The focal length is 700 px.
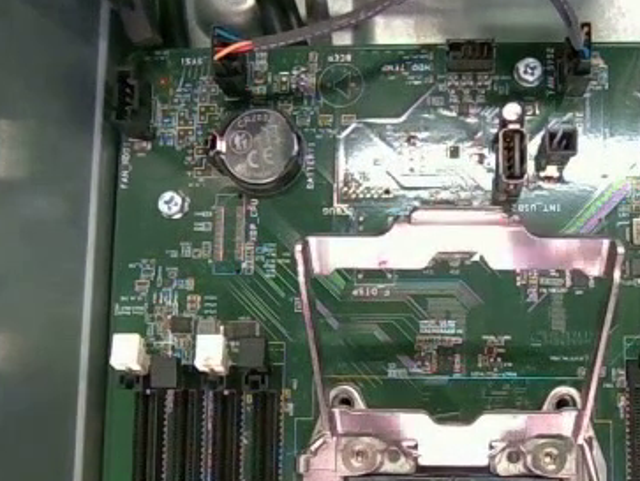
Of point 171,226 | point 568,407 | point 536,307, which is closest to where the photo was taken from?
point 568,407

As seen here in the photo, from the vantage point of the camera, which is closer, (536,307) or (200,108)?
(536,307)

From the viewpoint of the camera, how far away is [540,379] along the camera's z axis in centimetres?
16.8

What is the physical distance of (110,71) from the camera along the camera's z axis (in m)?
0.200

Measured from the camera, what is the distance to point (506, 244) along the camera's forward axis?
0.177 metres

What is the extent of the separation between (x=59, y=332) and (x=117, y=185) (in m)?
0.045

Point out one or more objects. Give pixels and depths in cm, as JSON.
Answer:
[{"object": "cpu cover", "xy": [459, 247], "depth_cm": 17.5}]

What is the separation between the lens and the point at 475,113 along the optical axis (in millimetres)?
185

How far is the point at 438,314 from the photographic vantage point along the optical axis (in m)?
0.176

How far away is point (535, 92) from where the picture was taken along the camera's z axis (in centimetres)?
18.4

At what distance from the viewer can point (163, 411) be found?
0.180 m

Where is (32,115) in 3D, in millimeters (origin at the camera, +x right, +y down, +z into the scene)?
(-63, -27, 168)

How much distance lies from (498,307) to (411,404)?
0.109ft

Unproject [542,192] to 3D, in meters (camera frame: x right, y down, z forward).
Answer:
(0.058, -0.013, 0.178)

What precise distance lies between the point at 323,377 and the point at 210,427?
0.101 feet

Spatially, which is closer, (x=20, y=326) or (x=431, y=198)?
(x=20, y=326)

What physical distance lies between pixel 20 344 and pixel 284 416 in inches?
2.46

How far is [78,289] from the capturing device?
18.4cm
